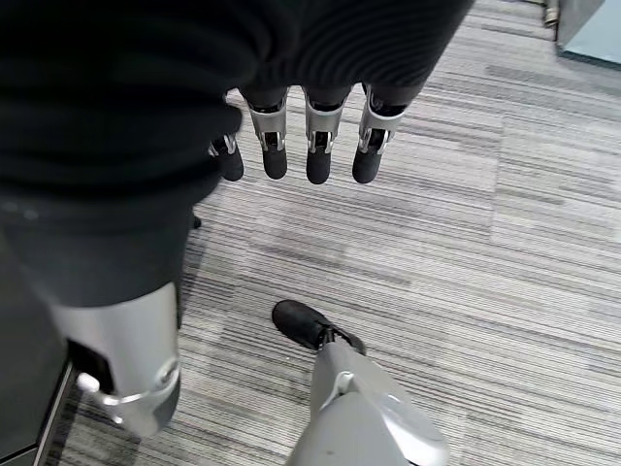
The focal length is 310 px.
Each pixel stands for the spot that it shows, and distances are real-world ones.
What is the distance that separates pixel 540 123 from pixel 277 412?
0.782 m

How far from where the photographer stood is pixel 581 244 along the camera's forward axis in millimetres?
579

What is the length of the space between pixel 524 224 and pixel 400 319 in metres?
0.307

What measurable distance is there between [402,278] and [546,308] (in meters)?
0.259

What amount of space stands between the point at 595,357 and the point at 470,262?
0.858 feet

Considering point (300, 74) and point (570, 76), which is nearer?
point (300, 74)

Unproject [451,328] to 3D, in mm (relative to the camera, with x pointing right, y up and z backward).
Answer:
(284, -149, -559)

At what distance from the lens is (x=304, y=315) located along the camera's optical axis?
56.4cm

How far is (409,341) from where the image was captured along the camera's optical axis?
559 millimetres

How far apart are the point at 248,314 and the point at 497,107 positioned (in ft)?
2.220

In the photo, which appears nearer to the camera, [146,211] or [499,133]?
[146,211]

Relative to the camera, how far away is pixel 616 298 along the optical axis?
0.552m

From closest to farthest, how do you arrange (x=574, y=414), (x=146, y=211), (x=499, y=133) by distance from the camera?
(x=146, y=211) < (x=574, y=414) < (x=499, y=133)

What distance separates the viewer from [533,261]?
1.894 ft

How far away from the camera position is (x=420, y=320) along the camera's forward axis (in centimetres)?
56.6

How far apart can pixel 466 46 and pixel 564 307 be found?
59.1cm

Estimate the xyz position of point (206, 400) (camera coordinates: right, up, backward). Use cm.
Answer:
(-16.5, -28.2, -56.2)

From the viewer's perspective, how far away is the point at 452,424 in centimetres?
52.3

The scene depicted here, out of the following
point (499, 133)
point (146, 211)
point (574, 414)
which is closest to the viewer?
point (146, 211)

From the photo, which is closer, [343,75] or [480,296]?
[343,75]

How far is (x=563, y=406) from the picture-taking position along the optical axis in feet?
1.706

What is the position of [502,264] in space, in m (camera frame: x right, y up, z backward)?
(0.389, -0.033, -0.580)

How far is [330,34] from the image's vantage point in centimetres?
6.5
